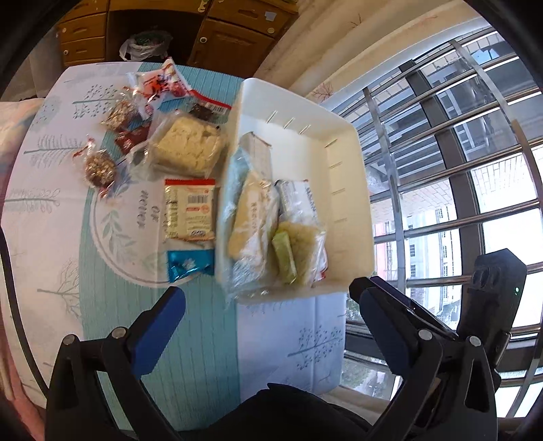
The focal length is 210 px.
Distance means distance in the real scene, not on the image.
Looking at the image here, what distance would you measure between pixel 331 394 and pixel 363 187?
0.432m

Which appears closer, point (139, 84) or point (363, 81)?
point (139, 84)

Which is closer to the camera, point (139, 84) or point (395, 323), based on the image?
point (395, 323)

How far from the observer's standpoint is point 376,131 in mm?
510

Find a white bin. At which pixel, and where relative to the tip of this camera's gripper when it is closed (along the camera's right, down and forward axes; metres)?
(343, 142), offset (0.153, -0.218, 0.261)

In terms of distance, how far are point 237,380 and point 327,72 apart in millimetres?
634

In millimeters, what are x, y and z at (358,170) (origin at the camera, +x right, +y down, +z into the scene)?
(167, -113, 357)

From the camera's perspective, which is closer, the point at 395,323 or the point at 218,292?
the point at 395,323

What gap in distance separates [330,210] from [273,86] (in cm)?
25.8

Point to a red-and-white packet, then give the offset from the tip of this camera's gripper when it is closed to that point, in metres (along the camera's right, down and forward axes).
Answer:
(189,209), offset (-0.105, -0.062, 0.129)

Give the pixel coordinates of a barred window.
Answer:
(457,169)

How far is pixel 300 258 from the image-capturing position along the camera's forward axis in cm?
26.8

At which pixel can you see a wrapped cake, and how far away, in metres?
(186,146), 0.225 metres

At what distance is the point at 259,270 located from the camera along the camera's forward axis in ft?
0.666

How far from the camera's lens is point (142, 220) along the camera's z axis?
9.59 inches

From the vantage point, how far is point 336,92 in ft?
1.281

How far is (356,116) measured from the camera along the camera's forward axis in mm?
640

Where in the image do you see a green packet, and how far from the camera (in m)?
(285, 258), 0.243 m

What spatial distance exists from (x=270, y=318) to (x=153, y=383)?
214mm

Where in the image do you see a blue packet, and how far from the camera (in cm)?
(189, 265), 23.4 cm

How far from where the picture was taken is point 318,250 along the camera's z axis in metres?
0.264

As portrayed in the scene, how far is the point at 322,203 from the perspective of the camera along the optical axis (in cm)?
39.9

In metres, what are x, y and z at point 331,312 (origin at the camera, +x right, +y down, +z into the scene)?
(0.118, 0.159, 0.369)
